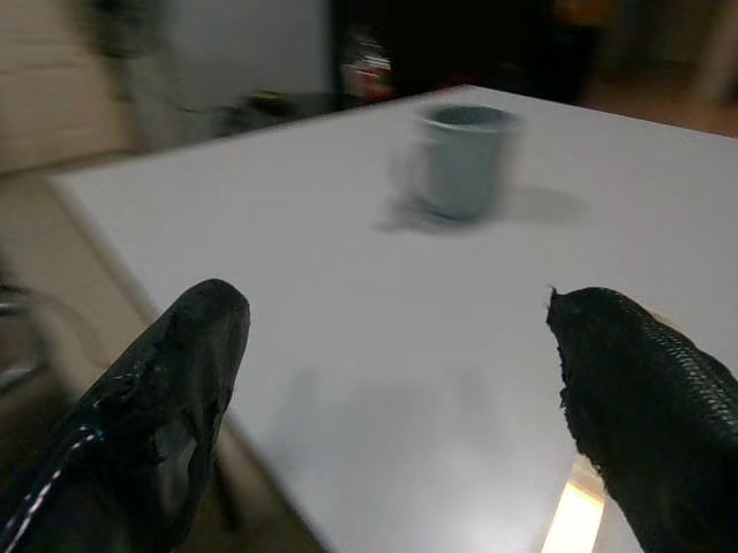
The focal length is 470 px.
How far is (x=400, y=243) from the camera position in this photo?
0.373 meters

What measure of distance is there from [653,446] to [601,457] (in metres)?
0.016

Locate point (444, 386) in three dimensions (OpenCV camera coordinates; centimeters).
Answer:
(4.0, 6.2, 24.9)

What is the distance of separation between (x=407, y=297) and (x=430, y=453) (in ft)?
0.390

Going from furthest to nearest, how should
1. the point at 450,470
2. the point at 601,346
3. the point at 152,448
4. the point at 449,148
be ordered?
the point at 449,148 > the point at 450,470 > the point at 601,346 > the point at 152,448

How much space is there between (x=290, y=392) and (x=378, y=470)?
2.57 inches

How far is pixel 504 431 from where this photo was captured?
8.81 inches

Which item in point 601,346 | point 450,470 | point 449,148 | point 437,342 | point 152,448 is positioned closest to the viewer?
point 152,448

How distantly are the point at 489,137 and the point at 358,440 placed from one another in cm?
25.7

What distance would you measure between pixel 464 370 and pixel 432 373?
0.017 meters

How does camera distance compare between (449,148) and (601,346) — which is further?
(449,148)

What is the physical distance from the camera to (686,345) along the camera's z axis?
0.233 feet

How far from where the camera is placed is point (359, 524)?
0.622 feet

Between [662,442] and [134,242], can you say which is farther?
[134,242]

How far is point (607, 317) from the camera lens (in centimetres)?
8.3

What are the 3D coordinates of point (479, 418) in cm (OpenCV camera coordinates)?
(5.4, 7.3, 23.0)

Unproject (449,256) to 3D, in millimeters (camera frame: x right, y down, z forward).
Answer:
(61, -11, 358)

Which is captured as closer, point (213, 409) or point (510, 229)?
point (213, 409)

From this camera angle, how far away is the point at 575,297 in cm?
9.3

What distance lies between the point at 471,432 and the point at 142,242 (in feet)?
0.978

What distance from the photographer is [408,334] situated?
28.3 centimetres

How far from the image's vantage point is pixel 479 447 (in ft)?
0.712

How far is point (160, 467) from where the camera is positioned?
0.206ft
